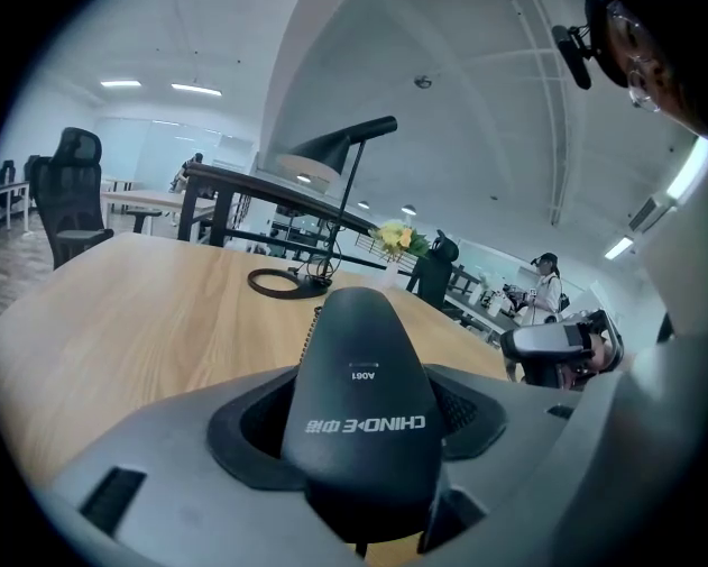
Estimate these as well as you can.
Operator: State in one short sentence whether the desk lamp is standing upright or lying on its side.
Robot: The desk lamp is standing upright on its base.
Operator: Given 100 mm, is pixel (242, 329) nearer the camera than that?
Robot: No.
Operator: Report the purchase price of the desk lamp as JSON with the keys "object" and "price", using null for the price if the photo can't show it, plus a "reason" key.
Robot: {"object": "desk lamp", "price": null, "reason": "The price can't be told from the photo."}
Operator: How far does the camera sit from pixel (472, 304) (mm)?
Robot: 1383 mm.
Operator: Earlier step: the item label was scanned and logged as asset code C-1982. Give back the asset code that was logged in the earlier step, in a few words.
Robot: Asset code C-1982
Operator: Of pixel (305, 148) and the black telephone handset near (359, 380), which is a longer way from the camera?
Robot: Pixel (305, 148).
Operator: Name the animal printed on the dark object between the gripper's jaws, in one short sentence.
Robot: There is no animal printed on it; it carries lettering that includes "CHINO-E" and "A061".
